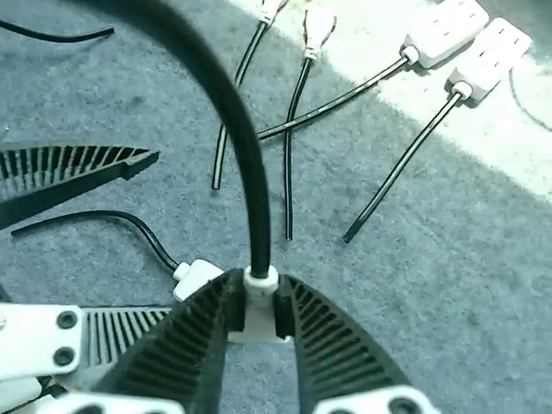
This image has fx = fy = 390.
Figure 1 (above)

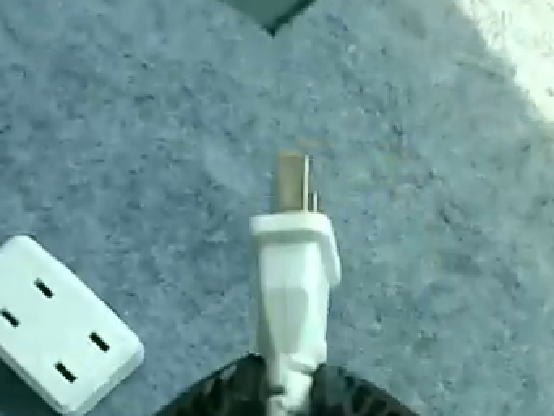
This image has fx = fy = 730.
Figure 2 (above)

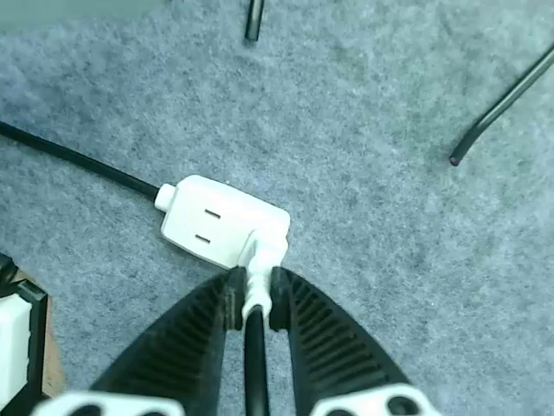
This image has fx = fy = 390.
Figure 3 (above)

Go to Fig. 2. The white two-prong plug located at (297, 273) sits 14.0 cm from the camera.
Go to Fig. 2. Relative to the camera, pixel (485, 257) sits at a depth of 25.4 cm.
